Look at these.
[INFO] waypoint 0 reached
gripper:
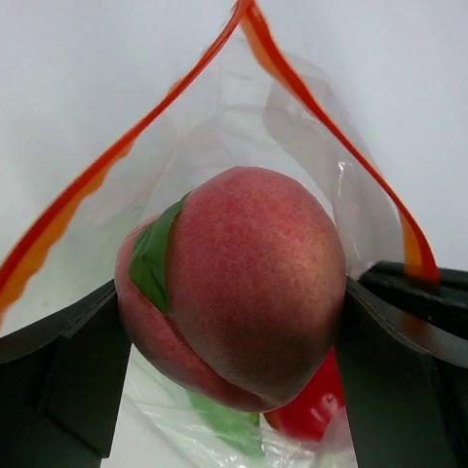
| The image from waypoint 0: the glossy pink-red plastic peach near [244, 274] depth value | 9.8 centimeters |
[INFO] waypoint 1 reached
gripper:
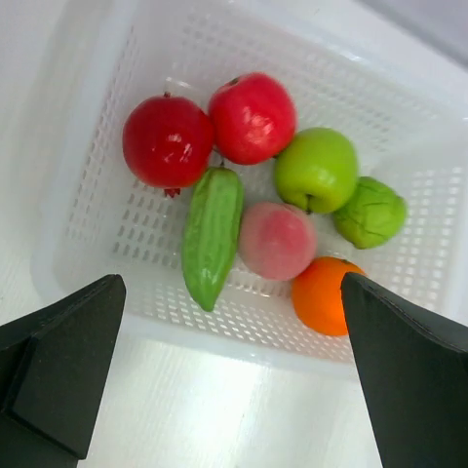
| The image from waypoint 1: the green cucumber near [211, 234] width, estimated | 4.7 centimeters |
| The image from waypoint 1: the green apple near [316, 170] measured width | 7.6 centimeters |
